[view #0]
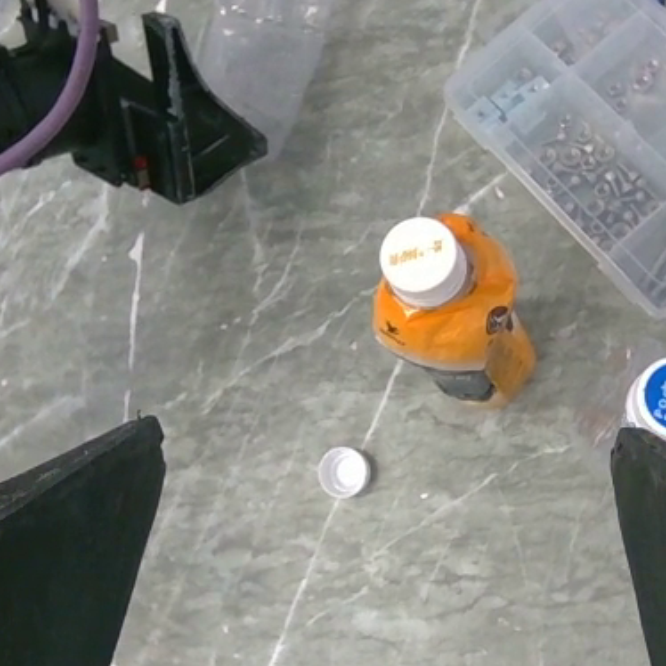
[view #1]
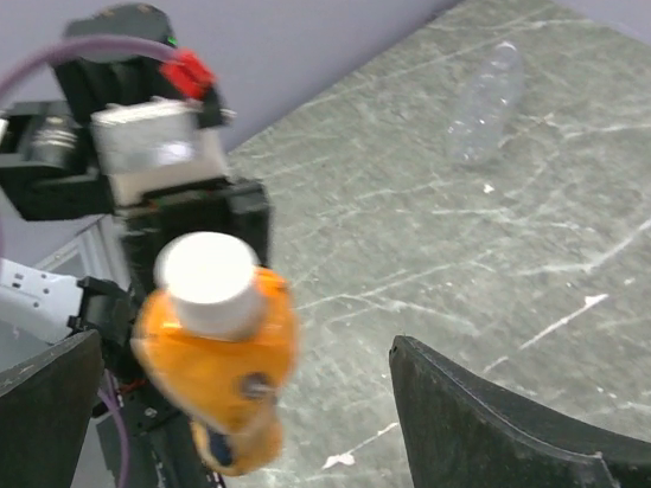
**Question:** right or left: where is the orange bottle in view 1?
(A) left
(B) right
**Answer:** (A) left

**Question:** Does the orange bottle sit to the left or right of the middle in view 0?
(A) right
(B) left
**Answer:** (A) right

